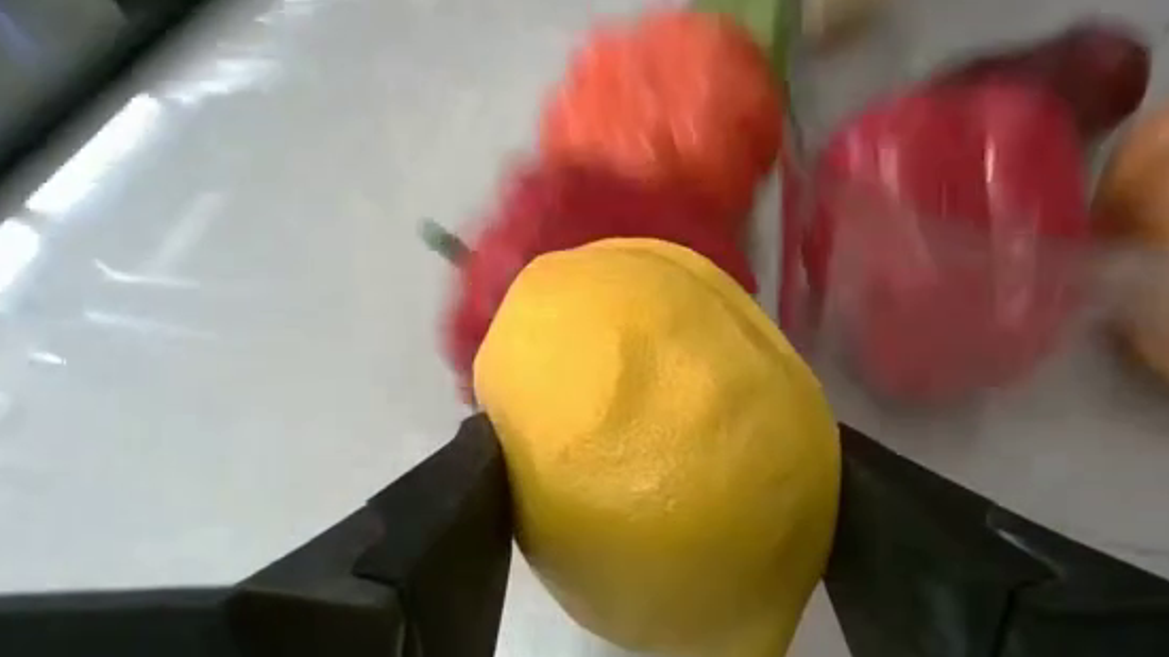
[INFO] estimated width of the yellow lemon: 5.2 centimetres
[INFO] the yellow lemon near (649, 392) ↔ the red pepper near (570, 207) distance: 8.2 centimetres
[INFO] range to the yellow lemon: 8.1 centimetres
